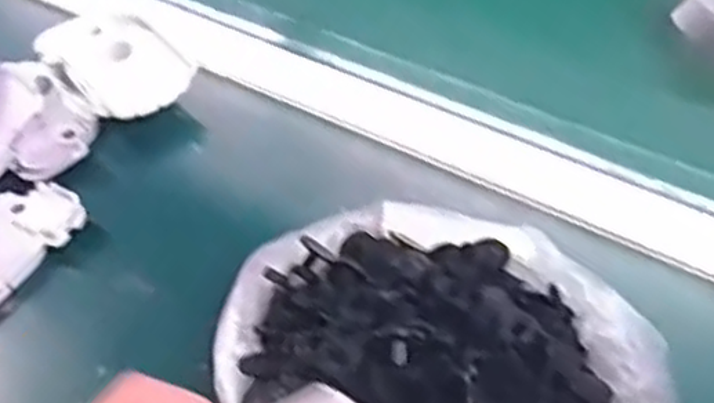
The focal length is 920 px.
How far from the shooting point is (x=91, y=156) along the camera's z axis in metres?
0.553

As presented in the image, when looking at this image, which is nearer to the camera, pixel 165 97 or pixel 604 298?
pixel 604 298

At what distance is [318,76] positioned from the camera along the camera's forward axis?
0.715 meters

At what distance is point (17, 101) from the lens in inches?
20.77

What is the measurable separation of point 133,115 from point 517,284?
0.250 meters

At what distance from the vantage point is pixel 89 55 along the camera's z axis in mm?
579

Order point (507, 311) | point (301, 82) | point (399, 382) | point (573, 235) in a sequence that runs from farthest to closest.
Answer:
point (301, 82)
point (573, 235)
point (507, 311)
point (399, 382)

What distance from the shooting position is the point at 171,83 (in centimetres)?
56.1

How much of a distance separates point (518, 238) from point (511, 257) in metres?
0.013

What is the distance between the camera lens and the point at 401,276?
0.405 m

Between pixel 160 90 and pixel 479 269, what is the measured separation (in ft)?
0.797

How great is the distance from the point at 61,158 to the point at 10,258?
81 millimetres

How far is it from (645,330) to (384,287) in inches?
4.81

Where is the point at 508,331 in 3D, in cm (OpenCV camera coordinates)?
(6.7, 5.8, 40.9)

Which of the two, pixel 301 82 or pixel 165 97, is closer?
pixel 165 97

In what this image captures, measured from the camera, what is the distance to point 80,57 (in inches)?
22.85

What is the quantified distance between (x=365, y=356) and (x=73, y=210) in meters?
0.210

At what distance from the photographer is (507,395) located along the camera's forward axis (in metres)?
0.378

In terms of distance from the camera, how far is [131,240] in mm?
585

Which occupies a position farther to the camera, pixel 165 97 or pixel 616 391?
pixel 165 97

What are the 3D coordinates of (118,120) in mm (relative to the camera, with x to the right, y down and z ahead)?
(-142, -48, 540)

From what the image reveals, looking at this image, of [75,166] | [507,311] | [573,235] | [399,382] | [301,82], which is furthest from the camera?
[301,82]

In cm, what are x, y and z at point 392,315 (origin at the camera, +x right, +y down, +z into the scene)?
(1.5, 4.8, 39.3)
